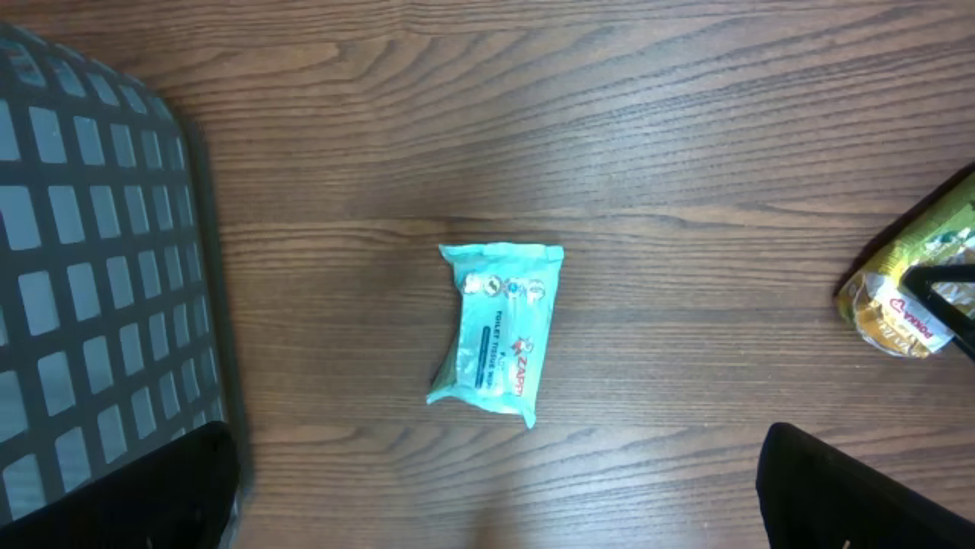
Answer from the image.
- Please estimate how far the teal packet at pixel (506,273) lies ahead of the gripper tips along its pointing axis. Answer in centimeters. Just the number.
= 23.8
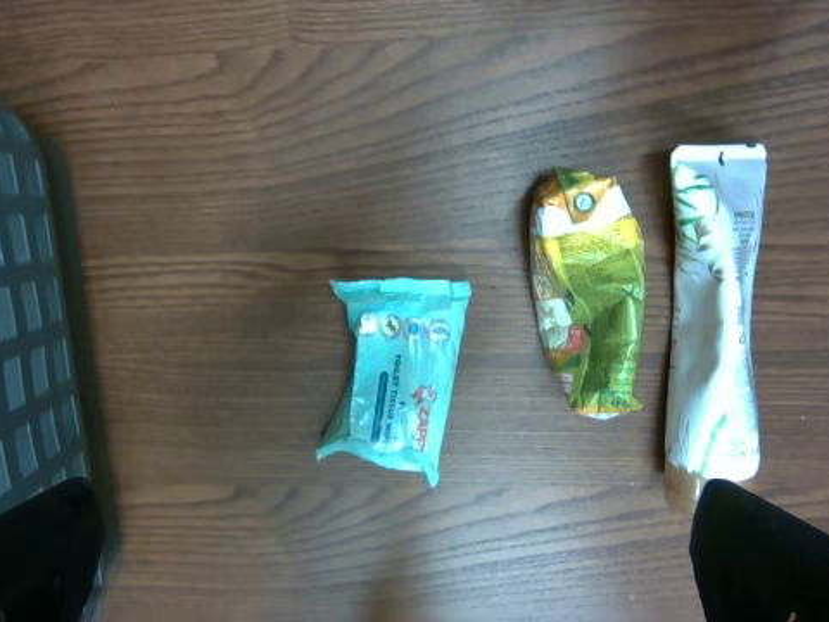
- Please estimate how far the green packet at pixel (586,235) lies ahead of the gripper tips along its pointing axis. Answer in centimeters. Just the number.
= 21.0
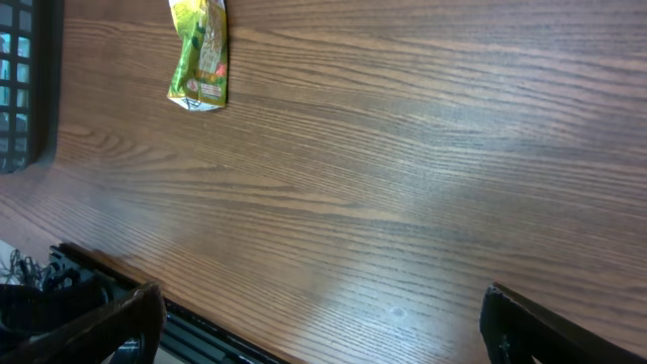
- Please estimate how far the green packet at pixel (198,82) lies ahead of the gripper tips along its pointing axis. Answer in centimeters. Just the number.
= 29.7
